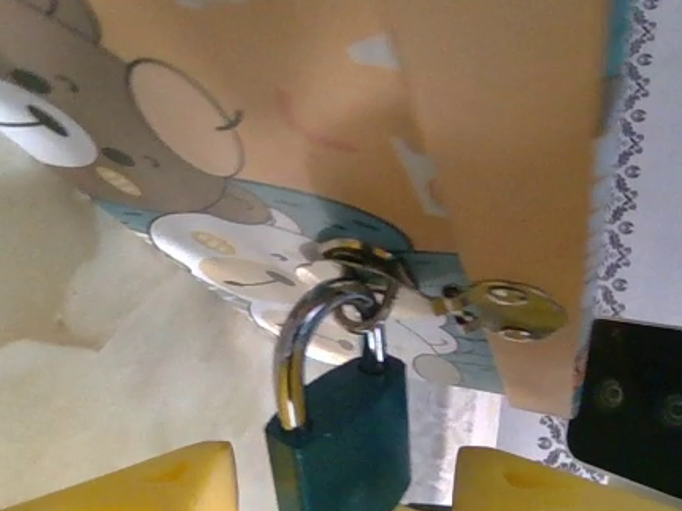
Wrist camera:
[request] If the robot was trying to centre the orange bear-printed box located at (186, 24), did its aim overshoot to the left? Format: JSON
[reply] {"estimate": "no"}
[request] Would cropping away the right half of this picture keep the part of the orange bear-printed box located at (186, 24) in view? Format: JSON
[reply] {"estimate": "yes"}
